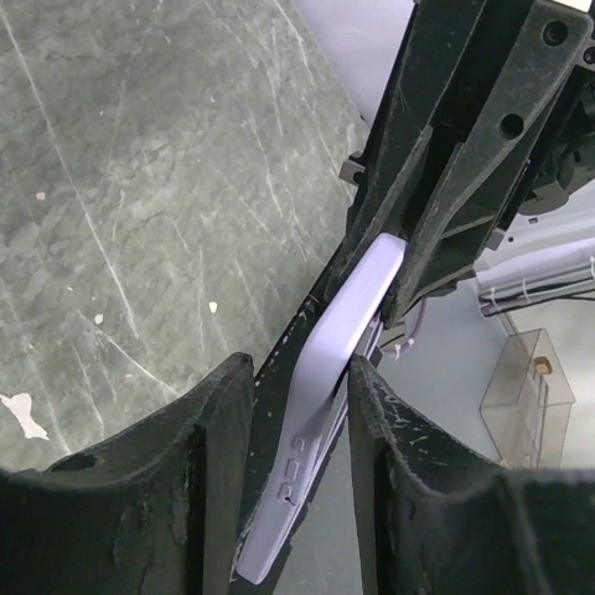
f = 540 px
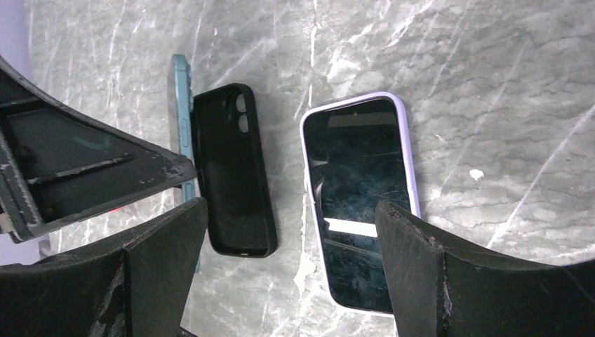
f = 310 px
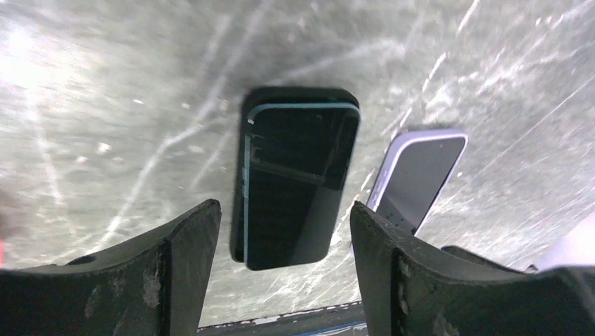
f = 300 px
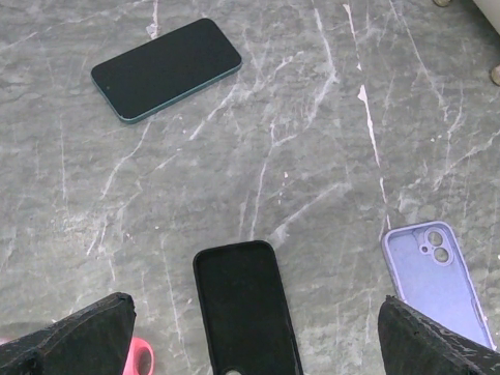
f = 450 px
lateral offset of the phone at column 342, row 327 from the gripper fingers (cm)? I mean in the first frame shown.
Right by 1.2 centimetres.
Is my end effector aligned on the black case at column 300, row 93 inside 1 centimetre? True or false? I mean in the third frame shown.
False.
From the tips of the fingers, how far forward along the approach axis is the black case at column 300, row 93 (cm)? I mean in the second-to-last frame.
6.5 centimetres.
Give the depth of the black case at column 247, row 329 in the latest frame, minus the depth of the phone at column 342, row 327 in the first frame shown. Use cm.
25.8 centimetres.
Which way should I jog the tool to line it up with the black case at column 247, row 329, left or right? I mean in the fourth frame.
Left.
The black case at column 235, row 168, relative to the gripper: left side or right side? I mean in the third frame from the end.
Left.
